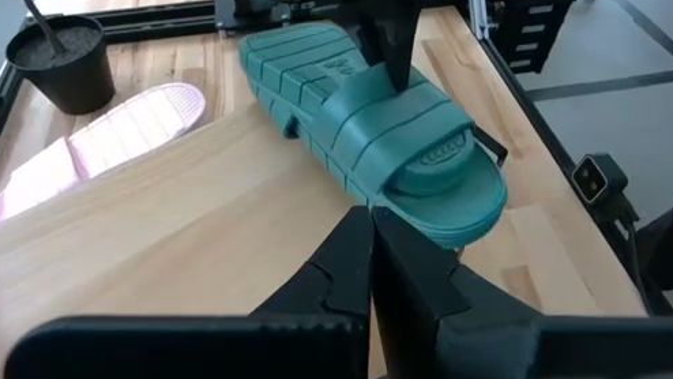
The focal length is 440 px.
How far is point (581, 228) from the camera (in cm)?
50.9
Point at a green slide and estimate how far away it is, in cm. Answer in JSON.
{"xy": [390, 141], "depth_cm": 29.9}
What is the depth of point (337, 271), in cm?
7.1
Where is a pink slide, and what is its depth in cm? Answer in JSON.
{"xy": [160, 113], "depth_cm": 54.6}
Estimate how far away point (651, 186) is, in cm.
160.2
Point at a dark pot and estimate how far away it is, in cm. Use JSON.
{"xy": [71, 78], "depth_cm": 56.6}
